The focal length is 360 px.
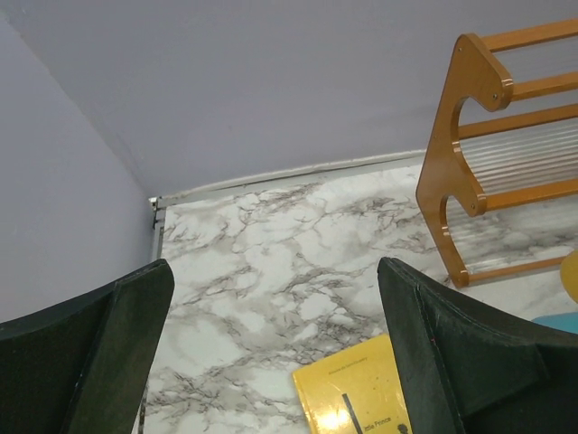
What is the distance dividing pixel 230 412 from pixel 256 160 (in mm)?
437

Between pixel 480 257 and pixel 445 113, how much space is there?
9.68 inches

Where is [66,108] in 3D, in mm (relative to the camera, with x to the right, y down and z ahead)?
(-334, -166, 517)

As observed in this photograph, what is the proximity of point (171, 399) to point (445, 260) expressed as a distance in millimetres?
464

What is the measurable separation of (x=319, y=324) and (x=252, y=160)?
1.107 ft

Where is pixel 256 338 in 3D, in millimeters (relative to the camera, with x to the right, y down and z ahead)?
(-55, 178, 539)

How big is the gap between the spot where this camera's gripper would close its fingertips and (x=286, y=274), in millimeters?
449

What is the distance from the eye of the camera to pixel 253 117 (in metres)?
0.608

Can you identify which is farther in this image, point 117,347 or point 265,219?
point 265,219

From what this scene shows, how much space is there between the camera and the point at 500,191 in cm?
62.7

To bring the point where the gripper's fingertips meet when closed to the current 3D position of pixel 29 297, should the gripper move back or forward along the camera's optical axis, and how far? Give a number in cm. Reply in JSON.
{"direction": "forward", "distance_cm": 24.2}

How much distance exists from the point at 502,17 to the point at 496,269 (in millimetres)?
369

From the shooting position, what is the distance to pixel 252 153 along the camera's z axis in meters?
0.678

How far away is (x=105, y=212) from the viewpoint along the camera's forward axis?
571 millimetres

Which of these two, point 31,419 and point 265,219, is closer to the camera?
point 31,419

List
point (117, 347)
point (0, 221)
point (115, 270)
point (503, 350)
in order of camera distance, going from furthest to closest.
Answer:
point (115, 270), point (0, 221), point (117, 347), point (503, 350)

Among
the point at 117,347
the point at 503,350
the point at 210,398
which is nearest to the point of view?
the point at 503,350

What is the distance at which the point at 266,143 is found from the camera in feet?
2.165

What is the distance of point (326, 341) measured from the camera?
0.524m

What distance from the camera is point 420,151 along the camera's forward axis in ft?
2.312

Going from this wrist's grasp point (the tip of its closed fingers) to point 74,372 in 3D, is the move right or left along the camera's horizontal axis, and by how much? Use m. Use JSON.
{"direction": "left", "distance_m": 0.043}

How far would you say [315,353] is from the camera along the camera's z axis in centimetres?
51.7

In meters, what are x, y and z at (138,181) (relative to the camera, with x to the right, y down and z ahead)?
(-0.305, -0.080, 0.700)

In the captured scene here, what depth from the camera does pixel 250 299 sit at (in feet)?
1.887

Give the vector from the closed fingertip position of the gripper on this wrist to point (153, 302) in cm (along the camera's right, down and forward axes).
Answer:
(-4.3, 1.0, -2.3)

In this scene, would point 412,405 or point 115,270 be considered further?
point 115,270

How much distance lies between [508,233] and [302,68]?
1.406ft
